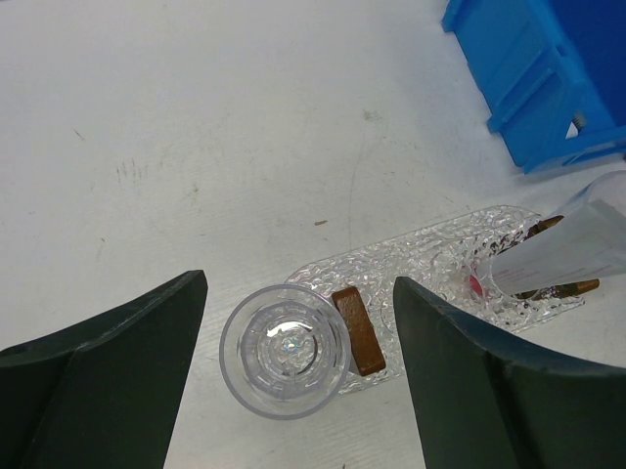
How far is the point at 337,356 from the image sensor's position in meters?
0.247

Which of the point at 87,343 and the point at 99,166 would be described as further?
the point at 99,166

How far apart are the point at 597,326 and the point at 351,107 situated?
314 mm

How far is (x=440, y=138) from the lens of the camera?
0.396 metres

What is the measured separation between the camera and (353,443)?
1.031ft

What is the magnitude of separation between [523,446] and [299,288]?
0.196 m

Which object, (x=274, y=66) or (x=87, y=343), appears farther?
(x=274, y=66)

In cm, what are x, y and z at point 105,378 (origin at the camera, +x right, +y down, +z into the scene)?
(-4.4, 3.0, 8.1)

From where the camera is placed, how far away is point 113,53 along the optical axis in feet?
1.331

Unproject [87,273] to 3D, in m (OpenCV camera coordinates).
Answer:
(-0.200, 0.031, 0.342)

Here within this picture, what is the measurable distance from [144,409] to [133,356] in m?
0.017

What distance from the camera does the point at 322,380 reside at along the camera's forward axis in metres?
0.243

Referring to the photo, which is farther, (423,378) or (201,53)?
(201,53)

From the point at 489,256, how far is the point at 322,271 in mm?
159

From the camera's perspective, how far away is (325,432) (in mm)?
316

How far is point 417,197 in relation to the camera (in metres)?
0.377

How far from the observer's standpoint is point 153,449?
0.342ft

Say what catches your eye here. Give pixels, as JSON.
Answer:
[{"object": "clear cup", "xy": [285, 350]}]
